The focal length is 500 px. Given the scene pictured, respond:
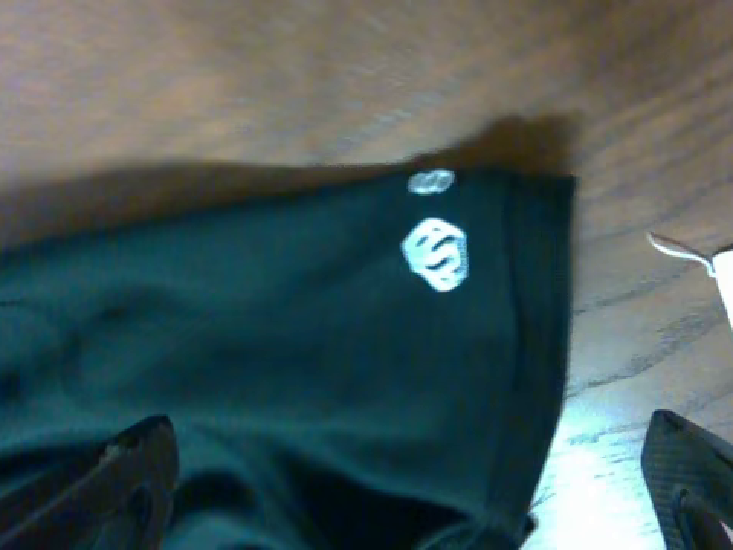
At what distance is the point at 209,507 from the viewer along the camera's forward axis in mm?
189

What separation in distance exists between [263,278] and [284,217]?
0.068 ft

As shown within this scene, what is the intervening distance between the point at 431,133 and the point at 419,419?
85 millimetres

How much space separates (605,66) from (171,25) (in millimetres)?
102

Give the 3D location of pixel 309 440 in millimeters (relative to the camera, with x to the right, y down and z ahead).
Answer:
(-18, 54, 163)

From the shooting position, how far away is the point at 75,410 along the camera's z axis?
18.2 centimetres

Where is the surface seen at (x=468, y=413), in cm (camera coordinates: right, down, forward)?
(3.1, 4.2, 14.8)

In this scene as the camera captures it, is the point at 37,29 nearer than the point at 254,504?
Yes

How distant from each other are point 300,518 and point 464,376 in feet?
0.291

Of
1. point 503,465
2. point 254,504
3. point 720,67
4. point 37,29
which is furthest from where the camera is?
point 254,504

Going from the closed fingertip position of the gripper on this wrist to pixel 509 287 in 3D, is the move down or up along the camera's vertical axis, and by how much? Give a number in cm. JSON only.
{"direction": "up", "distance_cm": 3.1}

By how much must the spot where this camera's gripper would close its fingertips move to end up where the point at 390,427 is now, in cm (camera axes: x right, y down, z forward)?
(0.0, 1.3, 6.0)

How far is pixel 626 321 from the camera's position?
0.129 m

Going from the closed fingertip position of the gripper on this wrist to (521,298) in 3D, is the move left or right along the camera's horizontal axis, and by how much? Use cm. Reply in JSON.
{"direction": "right", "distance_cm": 3.4}

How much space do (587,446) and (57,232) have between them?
17.6 centimetres

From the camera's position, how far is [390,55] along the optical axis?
11.4 centimetres

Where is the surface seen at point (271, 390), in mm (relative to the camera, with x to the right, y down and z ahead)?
(-30, 36, 159)

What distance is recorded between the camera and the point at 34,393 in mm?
184

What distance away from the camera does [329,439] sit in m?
0.161

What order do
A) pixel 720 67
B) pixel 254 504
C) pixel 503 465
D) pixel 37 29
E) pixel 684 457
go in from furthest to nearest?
pixel 254 504, pixel 503 465, pixel 37 29, pixel 720 67, pixel 684 457

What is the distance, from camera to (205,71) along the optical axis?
0.126 metres

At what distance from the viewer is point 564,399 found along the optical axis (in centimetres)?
14.4

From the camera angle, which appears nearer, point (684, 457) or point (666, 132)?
point (684, 457)

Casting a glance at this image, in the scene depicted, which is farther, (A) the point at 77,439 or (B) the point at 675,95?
(A) the point at 77,439

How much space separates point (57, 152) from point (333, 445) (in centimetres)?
11.9

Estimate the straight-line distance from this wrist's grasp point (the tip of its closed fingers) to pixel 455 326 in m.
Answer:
0.051

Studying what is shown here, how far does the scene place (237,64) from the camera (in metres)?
0.123
